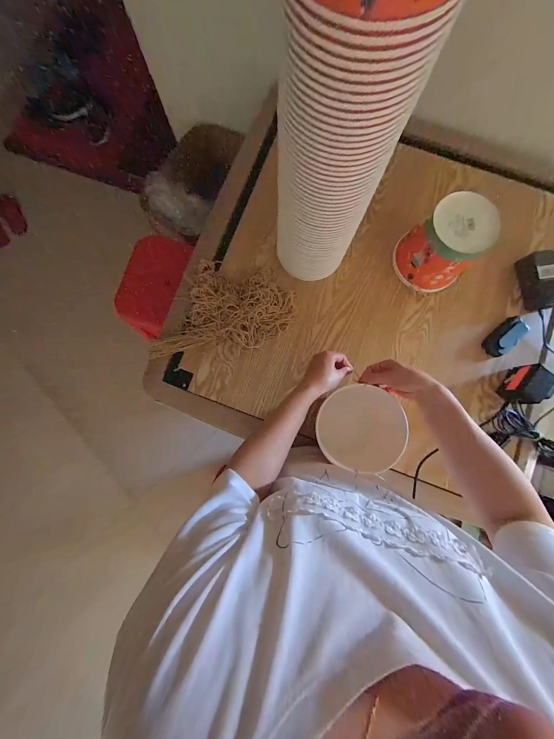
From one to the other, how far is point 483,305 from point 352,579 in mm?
688

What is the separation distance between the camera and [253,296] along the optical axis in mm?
591

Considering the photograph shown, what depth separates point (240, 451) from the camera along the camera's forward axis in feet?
1.399

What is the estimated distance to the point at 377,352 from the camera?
0.616 metres

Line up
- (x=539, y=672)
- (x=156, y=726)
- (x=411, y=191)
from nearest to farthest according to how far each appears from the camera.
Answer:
1. (x=156, y=726)
2. (x=539, y=672)
3. (x=411, y=191)

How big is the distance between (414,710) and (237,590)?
12.4 centimetres

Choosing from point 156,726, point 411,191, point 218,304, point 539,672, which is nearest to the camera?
point 156,726

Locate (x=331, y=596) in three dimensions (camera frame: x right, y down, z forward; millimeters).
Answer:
(44, 182, 207)

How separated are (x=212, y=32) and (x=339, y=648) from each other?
1.039m

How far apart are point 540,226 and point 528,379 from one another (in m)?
0.413

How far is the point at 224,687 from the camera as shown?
0.154m

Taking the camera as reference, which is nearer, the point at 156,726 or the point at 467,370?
the point at 156,726

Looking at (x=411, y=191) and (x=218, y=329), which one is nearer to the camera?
(x=218, y=329)

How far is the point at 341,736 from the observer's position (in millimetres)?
139

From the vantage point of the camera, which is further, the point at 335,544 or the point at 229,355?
the point at 229,355

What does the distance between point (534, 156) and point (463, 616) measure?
1499 mm

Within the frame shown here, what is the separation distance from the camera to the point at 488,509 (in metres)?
0.358

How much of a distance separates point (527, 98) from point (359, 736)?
158.1 cm

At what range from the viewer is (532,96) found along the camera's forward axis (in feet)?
2.868

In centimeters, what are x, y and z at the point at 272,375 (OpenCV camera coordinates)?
(-1.2, 1.4, 61.1)

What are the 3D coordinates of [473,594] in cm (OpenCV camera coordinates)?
(17.2, 19.7, 22.6)

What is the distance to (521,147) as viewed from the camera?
0.963 metres

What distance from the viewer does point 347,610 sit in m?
0.201
